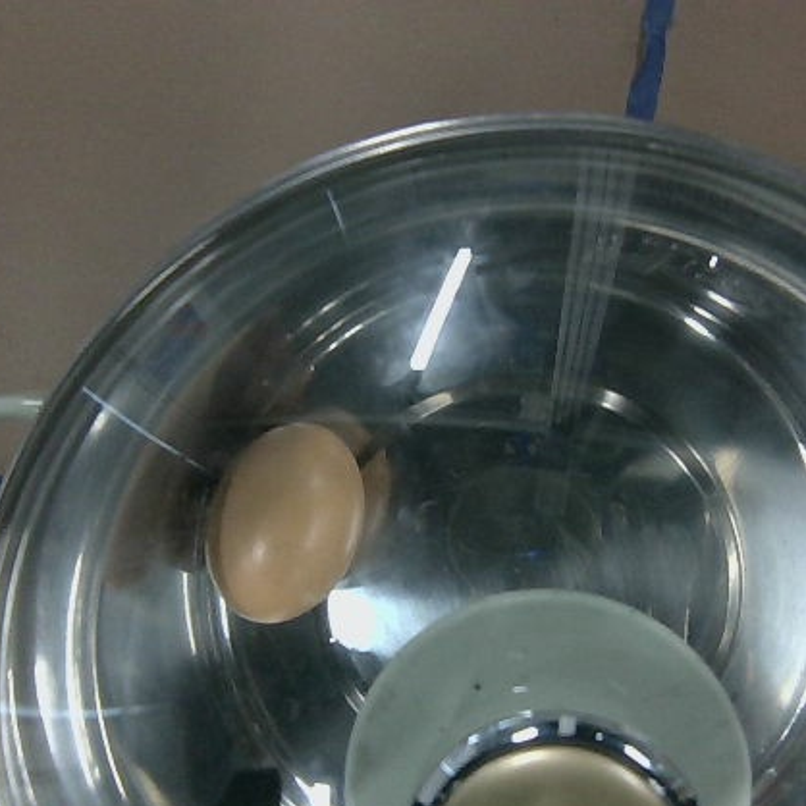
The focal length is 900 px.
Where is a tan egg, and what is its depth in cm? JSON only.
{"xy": [290, 496], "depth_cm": 24.6}
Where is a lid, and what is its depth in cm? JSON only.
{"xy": [625, 367], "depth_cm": 27.0}
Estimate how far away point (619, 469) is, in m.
0.280
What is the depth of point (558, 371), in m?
0.273
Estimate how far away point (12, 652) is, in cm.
19.5
